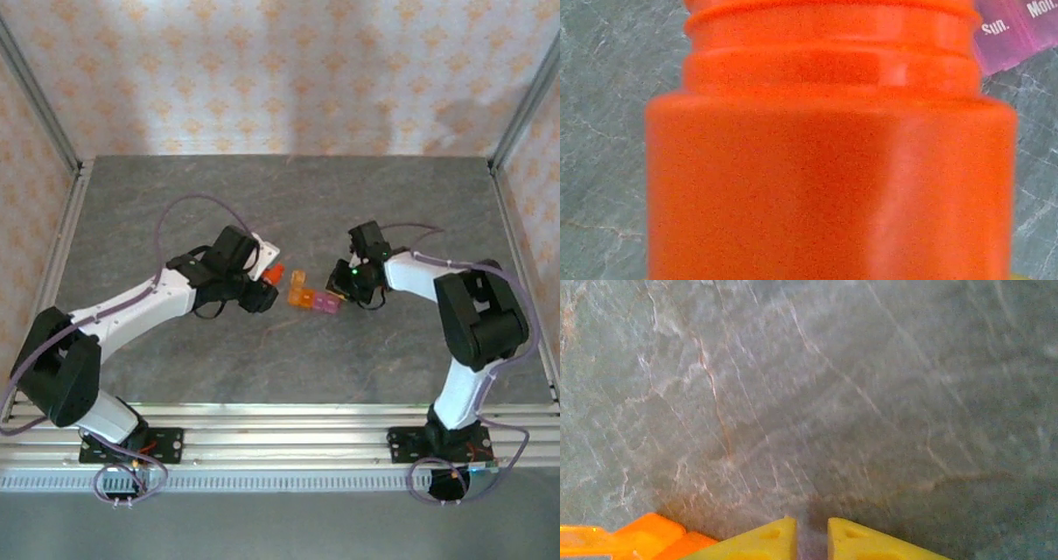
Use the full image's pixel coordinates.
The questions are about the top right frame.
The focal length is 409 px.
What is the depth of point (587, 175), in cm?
18.8
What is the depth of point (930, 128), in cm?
4.9
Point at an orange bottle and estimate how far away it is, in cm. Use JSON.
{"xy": [829, 190], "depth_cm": 4.8}
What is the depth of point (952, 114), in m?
0.051
